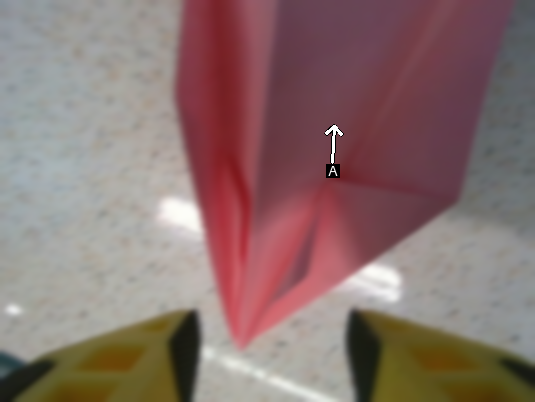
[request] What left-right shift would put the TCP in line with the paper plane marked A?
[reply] 0.9 inches to the right
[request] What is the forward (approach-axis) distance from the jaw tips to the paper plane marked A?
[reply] about 2.2 inches
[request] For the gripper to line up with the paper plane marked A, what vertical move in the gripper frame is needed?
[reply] 1.7 inches up
